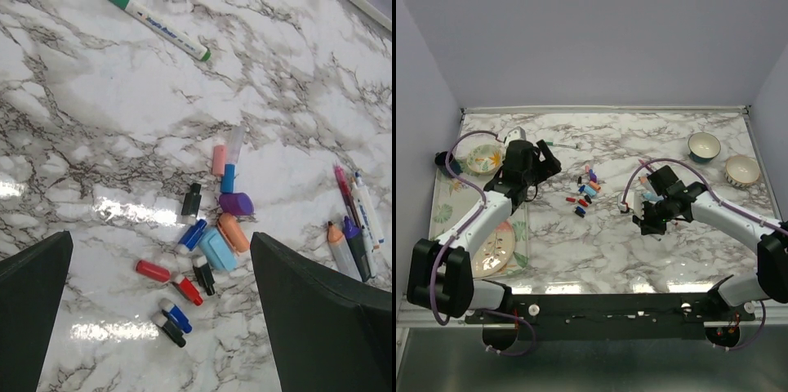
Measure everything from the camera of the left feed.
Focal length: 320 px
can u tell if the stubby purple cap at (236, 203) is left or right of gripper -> right
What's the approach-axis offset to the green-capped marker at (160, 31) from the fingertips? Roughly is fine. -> 0.24 metres
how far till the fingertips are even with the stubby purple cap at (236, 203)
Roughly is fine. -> 0.12 metres
